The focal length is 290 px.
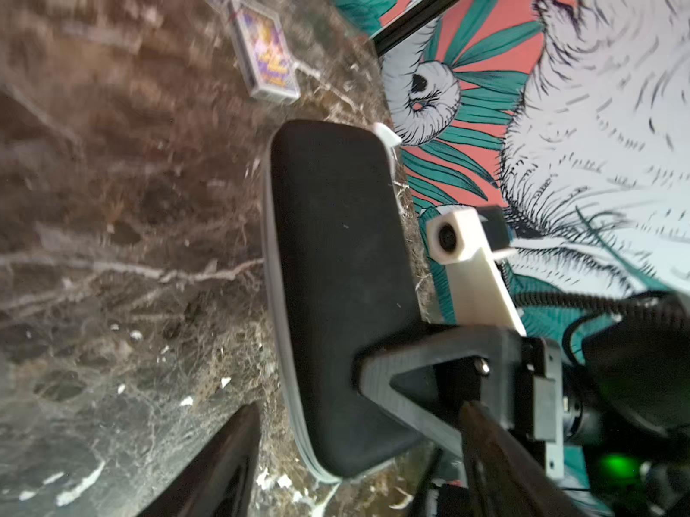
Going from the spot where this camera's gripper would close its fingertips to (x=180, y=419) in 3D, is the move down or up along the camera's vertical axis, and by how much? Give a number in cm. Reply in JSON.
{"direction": "down", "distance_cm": 5.2}

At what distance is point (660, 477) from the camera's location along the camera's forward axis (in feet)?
0.567

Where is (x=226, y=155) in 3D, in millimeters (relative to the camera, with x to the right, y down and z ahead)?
(-107, -87, 265)

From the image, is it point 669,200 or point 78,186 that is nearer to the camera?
point 78,186

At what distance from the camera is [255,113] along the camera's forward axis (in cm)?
30.1

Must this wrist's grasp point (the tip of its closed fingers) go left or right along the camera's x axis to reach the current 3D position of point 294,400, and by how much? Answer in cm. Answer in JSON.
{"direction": "left", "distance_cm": 2.7}

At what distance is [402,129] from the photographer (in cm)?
67.8

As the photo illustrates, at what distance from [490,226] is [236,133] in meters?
0.237

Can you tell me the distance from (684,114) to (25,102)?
756mm

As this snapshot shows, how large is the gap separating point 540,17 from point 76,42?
673 millimetres

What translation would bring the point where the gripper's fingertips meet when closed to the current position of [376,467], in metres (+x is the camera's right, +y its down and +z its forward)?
(0.012, 0.047, 0.046)

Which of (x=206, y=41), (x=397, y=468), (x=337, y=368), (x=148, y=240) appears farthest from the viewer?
(x=397, y=468)

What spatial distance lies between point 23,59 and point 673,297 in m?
0.392

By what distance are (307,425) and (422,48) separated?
72.9 cm

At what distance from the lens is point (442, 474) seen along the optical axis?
1.375 ft

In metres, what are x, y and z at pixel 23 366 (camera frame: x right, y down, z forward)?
(-0.159, 0.050, 0.151)

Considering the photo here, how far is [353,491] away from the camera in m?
0.313

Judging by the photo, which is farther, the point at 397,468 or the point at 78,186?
the point at 397,468

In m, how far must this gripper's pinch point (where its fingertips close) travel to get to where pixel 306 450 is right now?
0.055

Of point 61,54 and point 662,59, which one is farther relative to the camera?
point 662,59

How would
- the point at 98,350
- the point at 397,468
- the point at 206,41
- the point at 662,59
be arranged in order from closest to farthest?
1. the point at 98,350
2. the point at 206,41
3. the point at 397,468
4. the point at 662,59

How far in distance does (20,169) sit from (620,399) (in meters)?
0.355

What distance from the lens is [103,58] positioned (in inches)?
7.95

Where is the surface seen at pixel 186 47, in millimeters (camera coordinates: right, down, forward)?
(-137, -171, 252)

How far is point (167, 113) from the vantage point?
230mm

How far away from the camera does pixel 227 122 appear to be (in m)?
0.273

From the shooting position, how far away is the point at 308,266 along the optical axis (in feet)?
0.456
